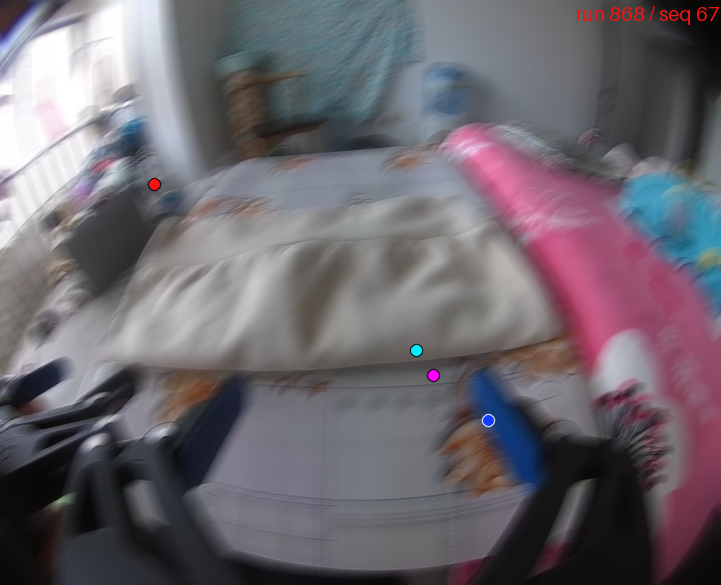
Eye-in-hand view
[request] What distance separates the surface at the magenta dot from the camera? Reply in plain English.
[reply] It's roughly 23.3 cm from the lens.
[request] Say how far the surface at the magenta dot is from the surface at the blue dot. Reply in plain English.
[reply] It's about 14.6 cm.
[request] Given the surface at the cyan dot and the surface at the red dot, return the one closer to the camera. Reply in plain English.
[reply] The surface at the cyan dot is nearer.
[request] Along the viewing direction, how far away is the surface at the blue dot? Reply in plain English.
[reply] That's 9.1 cm.
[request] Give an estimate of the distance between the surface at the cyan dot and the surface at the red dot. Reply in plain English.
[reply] About 208.2 cm apart.
